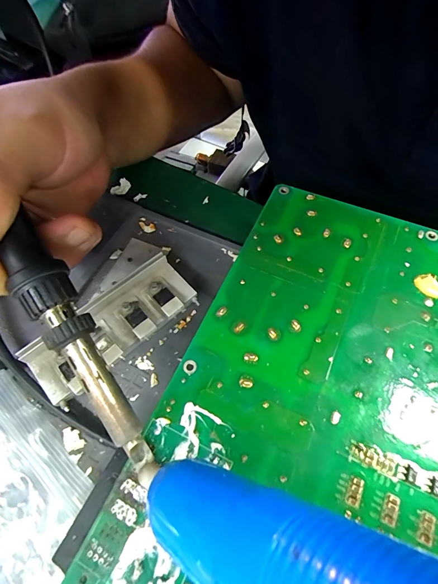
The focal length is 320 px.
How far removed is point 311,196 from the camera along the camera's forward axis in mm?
185

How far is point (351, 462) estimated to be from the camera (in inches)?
4.91

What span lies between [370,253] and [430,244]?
0.032 m

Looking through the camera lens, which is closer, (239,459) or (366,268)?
(239,459)

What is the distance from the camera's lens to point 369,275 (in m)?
0.162

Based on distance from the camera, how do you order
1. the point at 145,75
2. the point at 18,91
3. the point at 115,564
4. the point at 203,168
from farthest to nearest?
the point at 203,168
the point at 145,75
the point at 18,91
the point at 115,564

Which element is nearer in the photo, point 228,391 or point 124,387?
point 228,391

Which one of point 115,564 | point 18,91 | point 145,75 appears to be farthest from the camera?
point 145,75

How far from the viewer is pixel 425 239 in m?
0.170

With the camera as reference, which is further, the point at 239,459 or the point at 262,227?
the point at 262,227

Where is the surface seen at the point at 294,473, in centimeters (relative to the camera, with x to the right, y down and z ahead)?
(2.9, 7.0, 12.5)

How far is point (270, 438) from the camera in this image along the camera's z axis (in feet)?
0.430

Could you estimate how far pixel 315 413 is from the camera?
13.4 cm

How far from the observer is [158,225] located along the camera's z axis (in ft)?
0.725

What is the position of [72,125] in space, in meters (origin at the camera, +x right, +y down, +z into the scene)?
(-0.063, -0.072, 0.139)

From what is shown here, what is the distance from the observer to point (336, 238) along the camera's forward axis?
173 mm

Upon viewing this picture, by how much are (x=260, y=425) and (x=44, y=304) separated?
0.319ft

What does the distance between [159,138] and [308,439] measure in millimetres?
222

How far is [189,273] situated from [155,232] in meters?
0.040

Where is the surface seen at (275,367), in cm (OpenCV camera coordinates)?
(2.5, 3.4, 14.4)

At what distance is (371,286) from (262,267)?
54 mm

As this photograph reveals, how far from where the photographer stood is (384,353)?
14.4 centimetres

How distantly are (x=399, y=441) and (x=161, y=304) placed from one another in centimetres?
12.2
